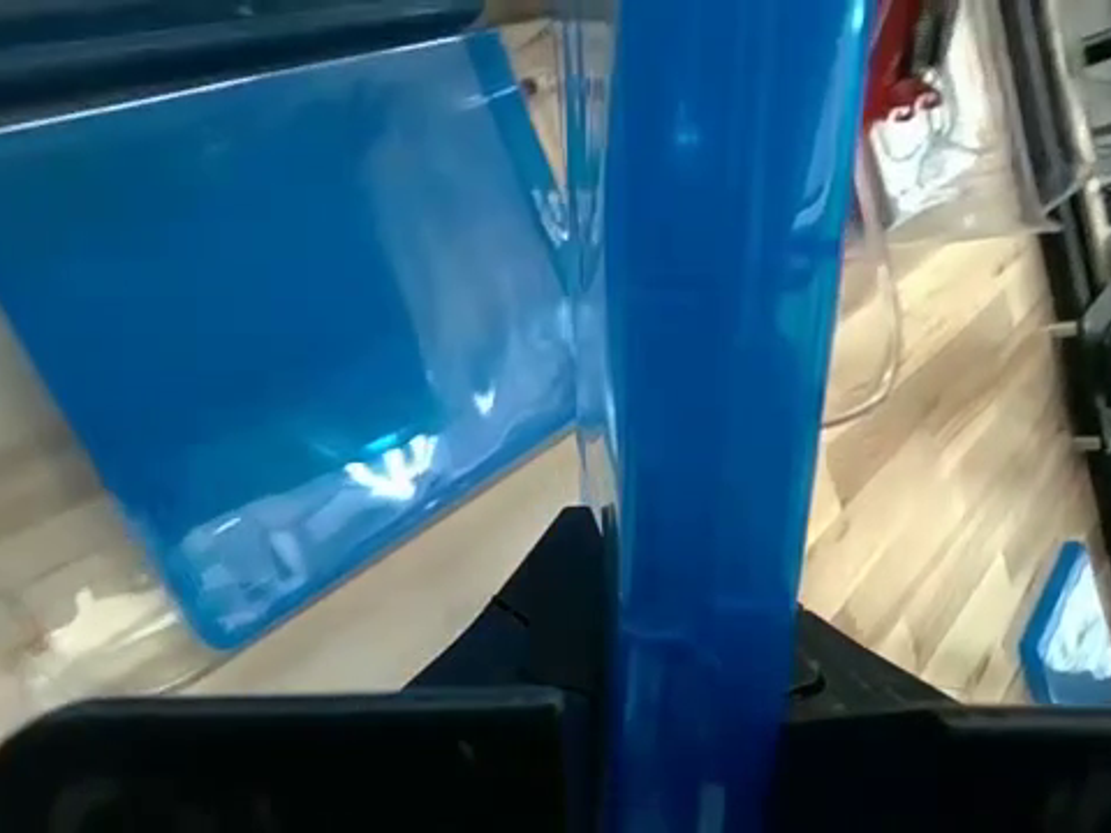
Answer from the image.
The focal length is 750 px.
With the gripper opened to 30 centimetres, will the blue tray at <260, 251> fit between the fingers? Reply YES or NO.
YES.
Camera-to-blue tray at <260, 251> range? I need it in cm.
20.1 centimetres.
